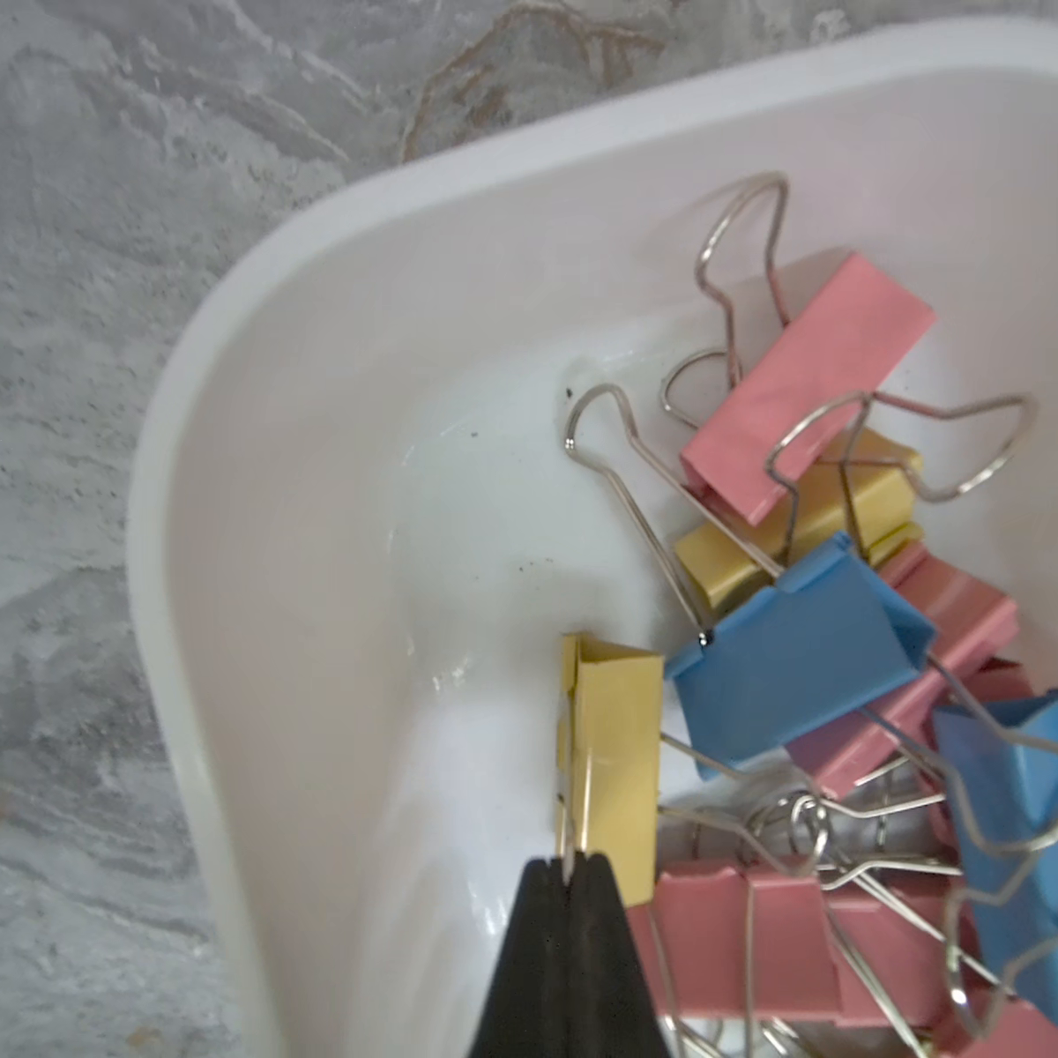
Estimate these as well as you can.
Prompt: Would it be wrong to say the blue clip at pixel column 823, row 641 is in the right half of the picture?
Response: no

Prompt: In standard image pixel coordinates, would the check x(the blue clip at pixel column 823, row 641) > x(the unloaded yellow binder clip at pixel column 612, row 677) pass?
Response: yes

